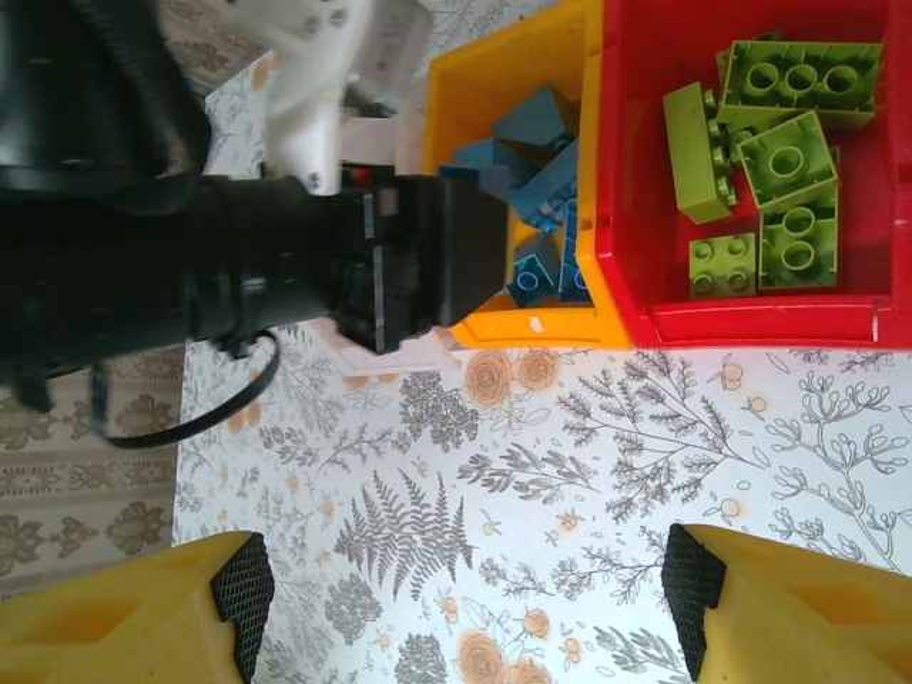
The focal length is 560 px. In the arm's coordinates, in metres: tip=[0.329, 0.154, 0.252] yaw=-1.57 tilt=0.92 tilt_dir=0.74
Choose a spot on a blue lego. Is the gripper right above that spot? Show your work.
Blue lego: pixel (536, 267)
Where the gripper would land: (785, 478)
Gap right in the picture ≈ -0.122 m
Gap up in the picture ≈ 0.129 m
Picture right, in the arm's axes = (cos(yaw), sin(yaw)) = (cos(-1.57), sin(-1.57)) = (0.001, -1.000)
Picture up, in the arm's axes = (-sin(yaw), cos(yaw)) = (1.000, 0.001)
Move = gap right × picture right + gap up × picture up = -0.122 × (0.001, -1.000) + 0.129 × (1.000, 0.001) = (0.129, 0.122) m
Target = tip + move = (0.329, 0.154) + (0.129, 0.122) = (0.458, 0.276) m
Length of the move = √(0.129² + 0.122²) = 0.178 m
Lined up (within 0.02 m)? 0.178 ≥ 0.02, so no
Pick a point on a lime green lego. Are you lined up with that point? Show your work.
Lime green lego: pixel (701, 167)
Where the gripper would land: (785, 478)
Gap right in the picture ≈ -0.012 m
Gap up in the picture ≈ 0.152 m
Picture right, in the arm's axes = (cos(yaw), sin(yaw)) = (cos(-1.57), sin(-1.57)) = (0.001, -1.000)
Picture up, in the arm's axes = (-sin(yaw), cos(yaw)) = (1.000, 0.001)
Move = gap right × picture right + gap up × picture up = -0.012 × (0.001, -1.000) + 0.152 × (1.000, 0.001) = (0.152, 0.012) m
Target = tip + move = (0.329, 0.154) + (0.152, 0.012) = (0.481, 0.166) m
Length of the move = √(0.152² + 0.012²) = 0.152 m
Lined up (within 0.02 m)? 0.152 ≥ 0.02, so no
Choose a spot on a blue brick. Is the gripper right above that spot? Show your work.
Blue brick: pixel (543, 121)
Where the gripper would land: (785, 478)
Gap right in the picture ≈ -0.100 m
Gap up in the picture ≈ 0.213 m
Picture right, in the arm's axes = (cos(yaw), sin(yaw)) = (cos(-1.57), sin(-1.57)) = (0.001, -1.000)
Picture up, in the arm's axes = (-sin(yaw), cos(yaw)) = (1.000, 0.001)
Move = gap right × picture right + gap up × picture up = -0.100 × (0.001, -1.000) + 0.213 × (1.000, 0.001) = (0.213, 0.100) m
Target = tip + move = (0.329, 0.154) + (0.213, 0.100) = (0.542, 0.254) m
Length of the move = √(0.213² + 0.100²) = 0.235 m
Lined up (within 0.02 m)? 0.235 ≥ 0.02, so no
